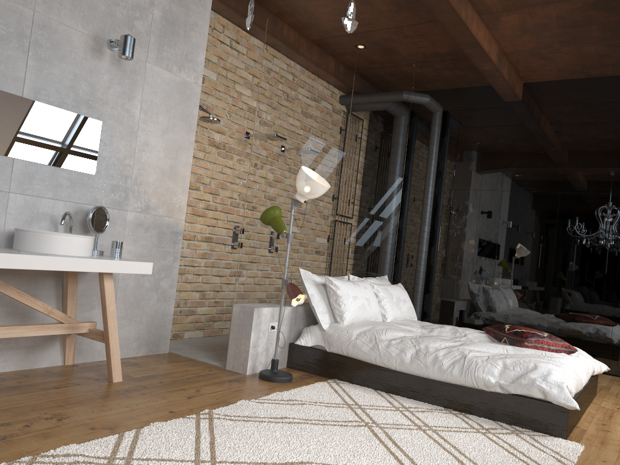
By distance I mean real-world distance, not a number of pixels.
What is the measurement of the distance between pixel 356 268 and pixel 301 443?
10.4 ft

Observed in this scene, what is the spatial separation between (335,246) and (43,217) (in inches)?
106

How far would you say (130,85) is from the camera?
12.9 feet

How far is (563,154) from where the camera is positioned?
6365mm

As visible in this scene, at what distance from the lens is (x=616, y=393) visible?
4.88m

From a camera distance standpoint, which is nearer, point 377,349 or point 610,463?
point 610,463

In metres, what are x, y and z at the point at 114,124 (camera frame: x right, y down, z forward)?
(-1.40, -0.77, 3.84)

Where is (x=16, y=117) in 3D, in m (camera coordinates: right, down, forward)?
(-1.78, -0.70, 3.26)

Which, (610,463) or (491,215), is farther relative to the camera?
(491,215)

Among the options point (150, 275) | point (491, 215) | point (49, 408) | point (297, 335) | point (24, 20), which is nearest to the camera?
point (49, 408)

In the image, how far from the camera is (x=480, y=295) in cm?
674

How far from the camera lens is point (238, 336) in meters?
4.03

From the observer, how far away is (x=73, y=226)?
11.9ft

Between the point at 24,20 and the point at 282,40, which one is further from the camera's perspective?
the point at 282,40

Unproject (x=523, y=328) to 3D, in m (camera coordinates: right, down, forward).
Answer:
(1.77, 0.79, 4.44)

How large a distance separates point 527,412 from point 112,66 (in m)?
3.60

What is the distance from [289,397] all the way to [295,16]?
3.04 metres

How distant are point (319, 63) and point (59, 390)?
11.0 feet

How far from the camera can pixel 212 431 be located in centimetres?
265

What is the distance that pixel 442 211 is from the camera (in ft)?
23.3

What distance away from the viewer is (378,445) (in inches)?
107

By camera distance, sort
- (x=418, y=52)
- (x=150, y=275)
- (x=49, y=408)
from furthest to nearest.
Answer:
(x=418, y=52) → (x=150, y=275) → (x=49, y=408)

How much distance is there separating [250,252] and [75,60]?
182 cm
